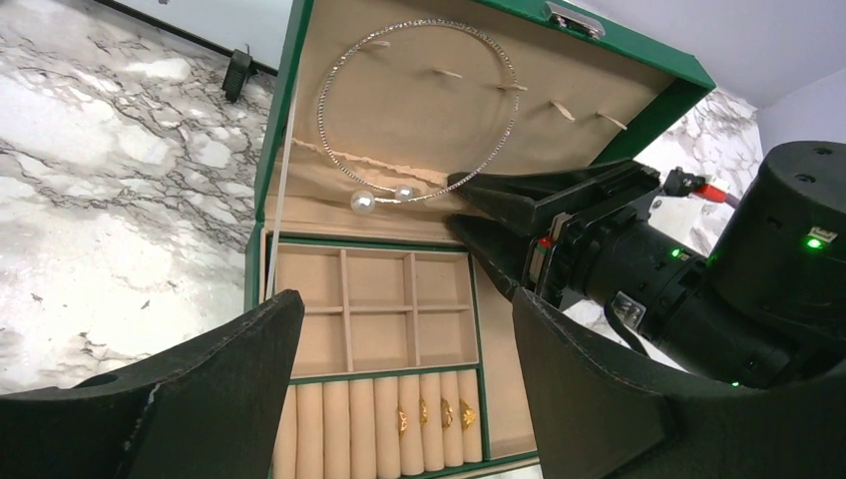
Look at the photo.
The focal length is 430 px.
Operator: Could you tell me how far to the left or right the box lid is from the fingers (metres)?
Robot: For the box lid: 0.002 m right.
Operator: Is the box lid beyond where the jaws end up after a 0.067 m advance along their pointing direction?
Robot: Yes.
